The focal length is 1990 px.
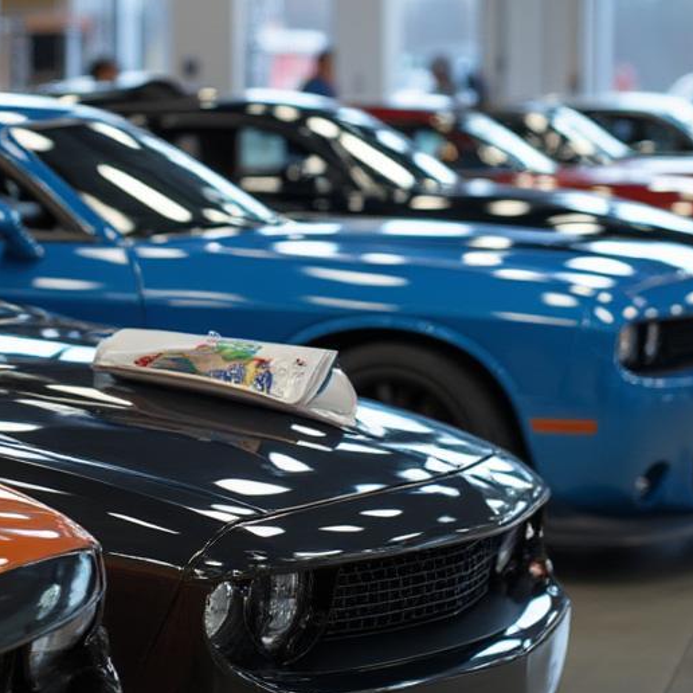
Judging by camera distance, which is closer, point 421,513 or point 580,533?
point 421,513

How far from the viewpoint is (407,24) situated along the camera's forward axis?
95.9ft

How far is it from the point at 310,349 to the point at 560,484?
219 centimetres

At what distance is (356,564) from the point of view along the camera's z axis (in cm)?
298

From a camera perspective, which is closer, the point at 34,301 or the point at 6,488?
the point at 6,488

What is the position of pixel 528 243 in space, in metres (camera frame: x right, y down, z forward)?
(0.57, -0.32, 6.28)

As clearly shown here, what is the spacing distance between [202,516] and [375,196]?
5.32m

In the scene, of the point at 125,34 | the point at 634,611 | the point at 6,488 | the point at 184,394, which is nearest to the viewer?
the point at 6,488

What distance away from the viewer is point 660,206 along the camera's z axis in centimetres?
1043

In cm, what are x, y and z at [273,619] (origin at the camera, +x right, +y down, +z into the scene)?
(-11, 40, 290)

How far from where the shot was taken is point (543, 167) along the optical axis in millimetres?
11206

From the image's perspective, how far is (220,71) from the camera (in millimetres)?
18250

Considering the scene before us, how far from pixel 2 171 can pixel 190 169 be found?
723mm

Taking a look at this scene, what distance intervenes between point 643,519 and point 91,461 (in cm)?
296

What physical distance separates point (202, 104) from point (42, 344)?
4549 mm

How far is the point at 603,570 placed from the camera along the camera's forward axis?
606 cm

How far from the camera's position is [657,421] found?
221 inches

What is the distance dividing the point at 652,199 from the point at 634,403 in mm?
5107

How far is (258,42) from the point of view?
98.1 ft

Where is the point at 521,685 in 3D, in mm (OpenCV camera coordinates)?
(275, 535, 3194)

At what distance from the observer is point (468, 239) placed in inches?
246

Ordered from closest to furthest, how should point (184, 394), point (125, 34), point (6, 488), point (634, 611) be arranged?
point (6, 488) → point (184, 394) → point (634, 611) → point (125, 34)

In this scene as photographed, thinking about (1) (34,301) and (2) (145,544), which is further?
(1) (34,301)
